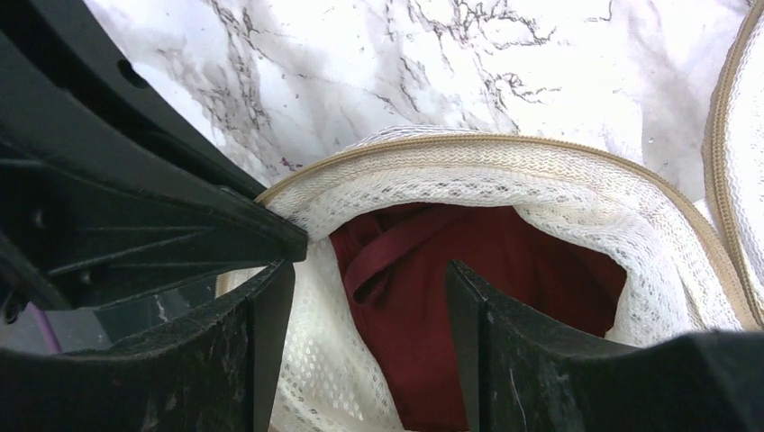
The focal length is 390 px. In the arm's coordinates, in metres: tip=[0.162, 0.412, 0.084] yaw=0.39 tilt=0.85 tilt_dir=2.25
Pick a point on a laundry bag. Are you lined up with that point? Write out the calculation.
Laundry bag: pixel (577, 186)
Going straight down, the gripper lands at: (369, 265)
Gap right in the picture ≈ 0.070 m
Gap up in the picture ≈ 0.030 m
Picture right, in the arm's axes = (cos(yaw), sin(yaw)) = (cos(0.39), sin(0.39)) = (0.925, 0.380)
Picture up, in the arm's axes = (-sin(yaw), cos(yaw)) = (-0.380, 0.925)
Move = gap right · picture right + gap up · picture up = 0.070 · (0.925, 0.380) + 0.030 · (-0.380, 0.925) = (0.053, 0.054) m
New position = tip + move = (0.162, 0.412) + (0.053, 0.054) = (0.215, 0.466) m
Length of the move = √(0.053² + 0.054²) = 0.076 m
Lined up (within 0.02 m)? 0.076 ≥ 0.02, so no
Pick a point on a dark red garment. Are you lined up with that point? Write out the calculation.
Dark red garment: pixel (555, 274)
Going straight down, the gripper lands at: (369, 265)
Gap right in the picture ≈ 0.071 m
Gap up in the picture ≈ -0.009 m
Picture right, in the arm's axes = (cos(yaw), sin(yaw)) = (cos(0.39), sin(0.39)) = (0.925, 0.380)
Picture up, in the arm's axes = (-sin(yaw), cos(yaw)) = (-0.380, 0.925)
Move = gap right · picture right + gap up · picture up = 0.071 · (0.925, 0.380) + (-0.009) · (-0.380, 0.925) = (0.069, 0.019) m
New position = tip + move = (0.162, 0.412) + (0.069, 0.019) = (0.231, 0.431) m
Length of the move = √(0.069² + 0.019²) = 0.072 m
Lined up (within 0.02 m)? 0.072 ≥ 0.02, so no
